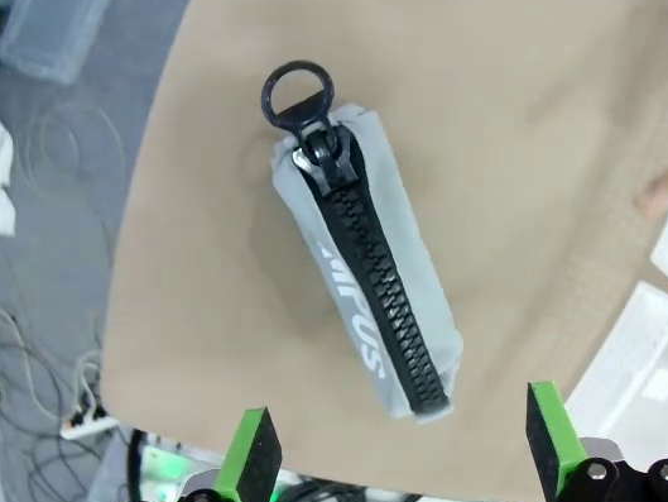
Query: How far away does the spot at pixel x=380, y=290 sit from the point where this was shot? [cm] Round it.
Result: I'd say 25 cm.
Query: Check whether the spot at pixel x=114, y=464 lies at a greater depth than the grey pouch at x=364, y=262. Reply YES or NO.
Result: YES.
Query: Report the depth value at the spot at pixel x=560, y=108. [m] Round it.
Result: I'd estimate 0.31 m.
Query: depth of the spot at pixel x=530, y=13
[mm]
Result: 283 mm from the camera.
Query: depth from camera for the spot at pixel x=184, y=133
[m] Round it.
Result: Somewhere near 0.30 m.
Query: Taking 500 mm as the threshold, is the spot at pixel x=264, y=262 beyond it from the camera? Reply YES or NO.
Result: NO.
